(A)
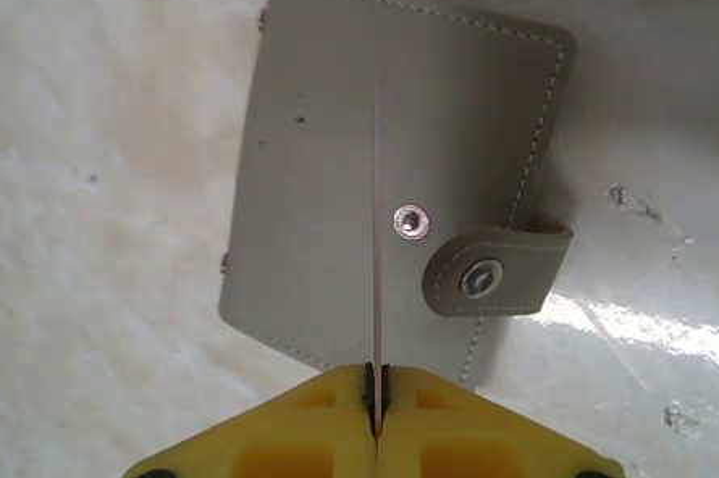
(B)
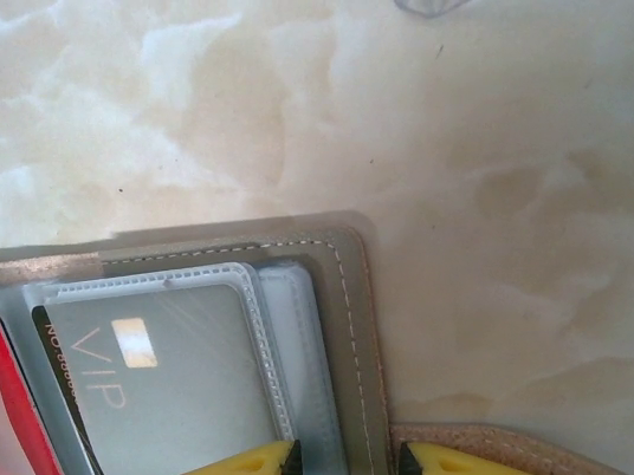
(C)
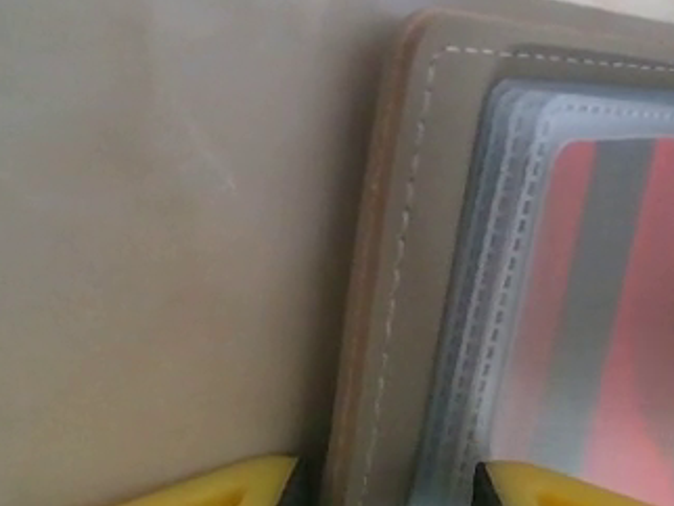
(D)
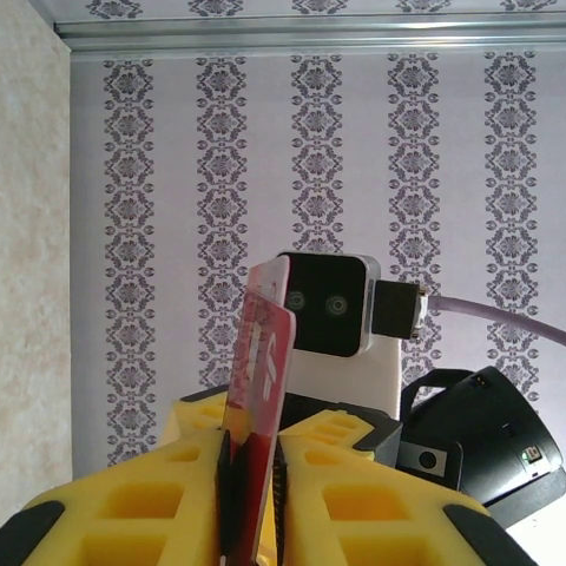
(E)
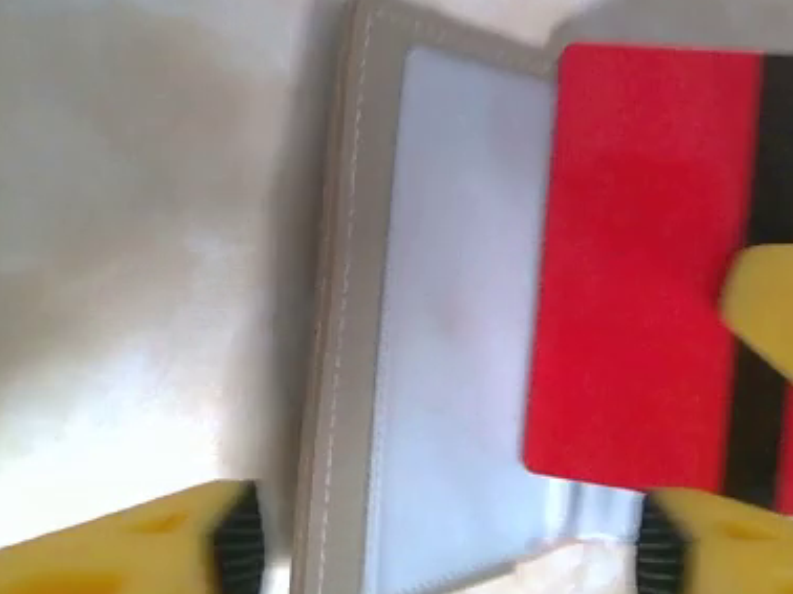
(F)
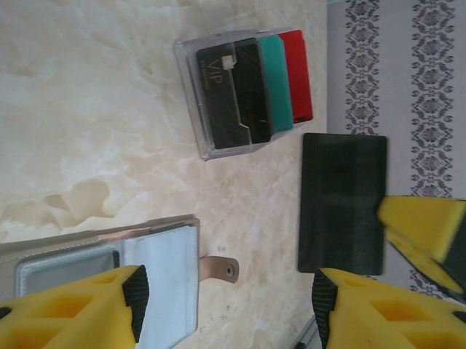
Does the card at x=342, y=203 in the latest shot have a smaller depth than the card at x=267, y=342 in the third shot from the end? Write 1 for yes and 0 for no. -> 0
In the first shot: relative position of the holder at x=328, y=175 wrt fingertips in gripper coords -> 1.2 cm to the left / 0.0 cm up / 7.4 cm forward
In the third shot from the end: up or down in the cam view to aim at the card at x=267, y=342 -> up
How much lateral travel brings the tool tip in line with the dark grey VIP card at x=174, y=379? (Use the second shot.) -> 3.8 cm to the left
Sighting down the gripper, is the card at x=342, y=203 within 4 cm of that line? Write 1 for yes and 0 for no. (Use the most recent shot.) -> 0
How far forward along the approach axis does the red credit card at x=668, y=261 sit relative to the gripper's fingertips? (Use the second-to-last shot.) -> approximately 6.7 cm
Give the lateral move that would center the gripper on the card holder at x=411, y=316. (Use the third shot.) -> 0.2 cm to the right
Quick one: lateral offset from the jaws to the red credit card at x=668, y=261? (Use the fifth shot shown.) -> 4.1 cm to the right
